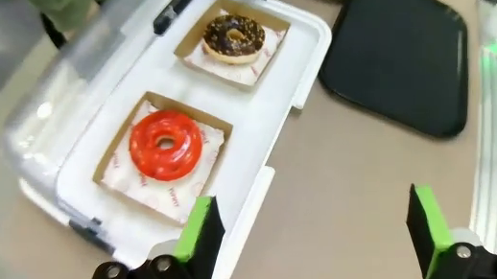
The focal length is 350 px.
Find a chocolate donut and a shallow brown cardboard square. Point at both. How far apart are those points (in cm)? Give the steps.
Chocolate donut: pixel (233, 40), depth ≈ 50.0 cm
Shallow brown cardboard square: pixel (158, 101), depth ≈ 43.7 cm
Gap in the image plane ≈ 12.8 cm
Depth gap = 50.0 - 43.7 = 6.3 cm
Straight-line distance = √(gap in the image plane² + depth gap²) = √(12.8² + 6.3²) = 14.3 cm
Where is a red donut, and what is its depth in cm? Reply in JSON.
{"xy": [163, 163], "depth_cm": 38.3}
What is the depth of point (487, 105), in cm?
74.5
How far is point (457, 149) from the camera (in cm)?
51.3
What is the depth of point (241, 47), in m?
0.497
